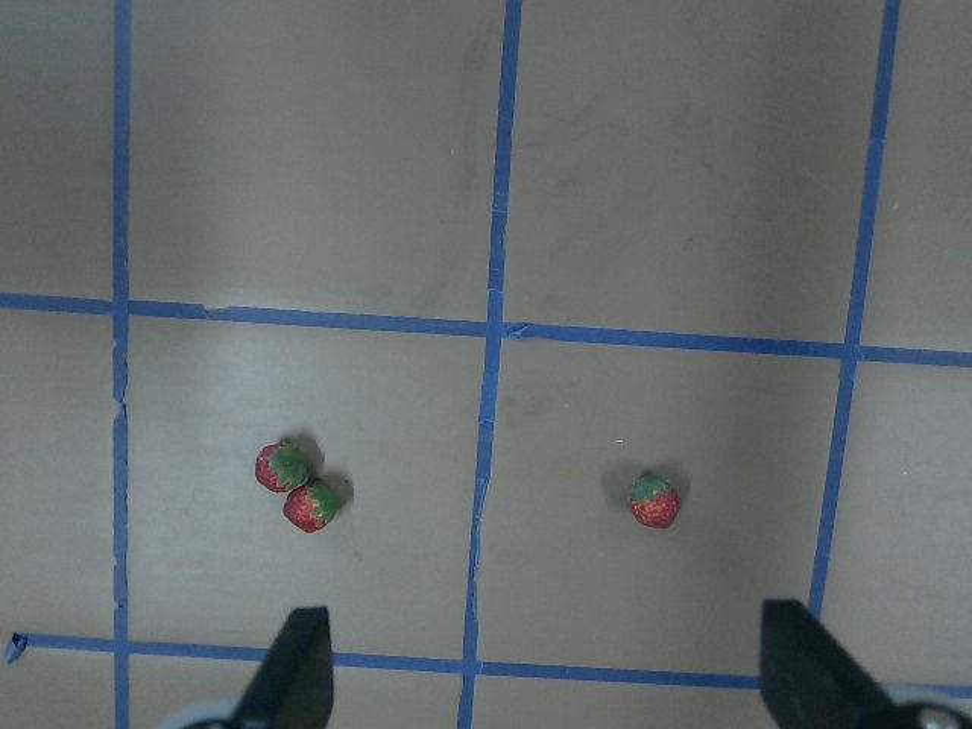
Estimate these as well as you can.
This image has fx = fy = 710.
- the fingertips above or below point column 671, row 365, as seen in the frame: below
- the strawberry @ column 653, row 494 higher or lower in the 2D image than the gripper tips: higher
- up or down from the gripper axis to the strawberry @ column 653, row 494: down
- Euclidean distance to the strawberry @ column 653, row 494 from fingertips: 31 centimetres
